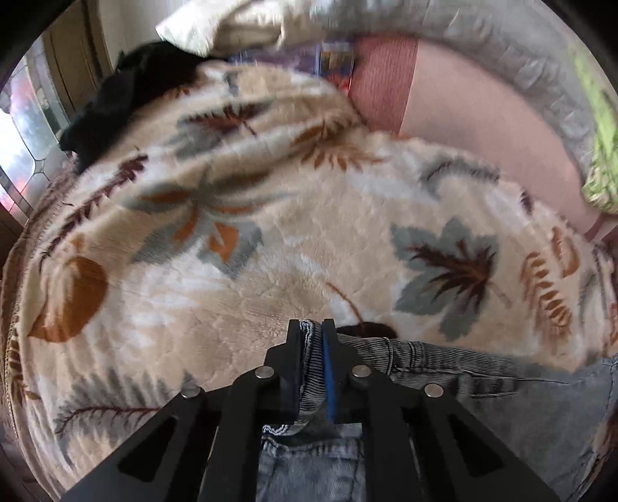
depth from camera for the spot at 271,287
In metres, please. That's 0.176 metres.
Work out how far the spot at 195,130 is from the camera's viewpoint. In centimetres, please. The spot at 195,130 sits about 25.3 centimetres away.
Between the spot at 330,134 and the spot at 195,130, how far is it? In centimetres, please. 18.1 centimetres or so.
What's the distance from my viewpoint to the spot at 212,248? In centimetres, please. 18.5 centimetres or so.
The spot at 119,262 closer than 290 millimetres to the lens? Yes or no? yes
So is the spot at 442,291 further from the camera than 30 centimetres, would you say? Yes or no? no
